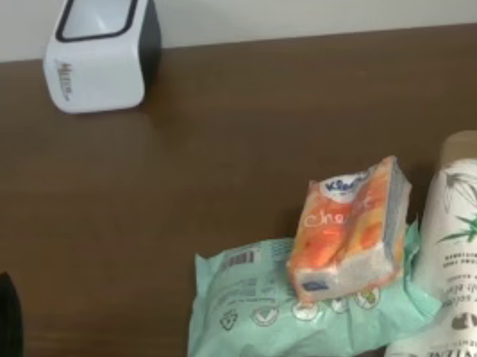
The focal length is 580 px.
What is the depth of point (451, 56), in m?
0.541
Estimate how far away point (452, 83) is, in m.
0.497
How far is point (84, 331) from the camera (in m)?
0.315
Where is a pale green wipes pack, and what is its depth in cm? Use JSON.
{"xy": [251, 322], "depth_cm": 26.5}
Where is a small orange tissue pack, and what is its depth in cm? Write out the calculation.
Pixel: (345, 259)
Endpoints: (291, 252), (404, 214)
Apparent span = √((404 - 291)² + (252 - 214)²) = 119 px
Physical span ≈ 5.6 cm
Distance = focal length × physical span / apparent span = 580 × 5.6 / 119 = 27.3 cm
